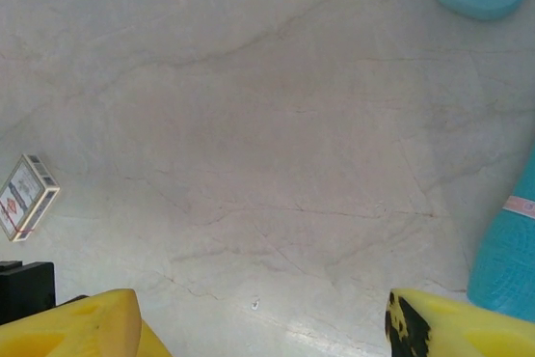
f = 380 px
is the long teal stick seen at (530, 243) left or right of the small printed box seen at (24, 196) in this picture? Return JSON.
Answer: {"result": "right"}
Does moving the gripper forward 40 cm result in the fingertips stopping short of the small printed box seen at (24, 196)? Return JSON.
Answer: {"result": false}
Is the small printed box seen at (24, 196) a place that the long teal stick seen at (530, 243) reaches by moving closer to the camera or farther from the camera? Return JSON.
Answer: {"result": "farther"}
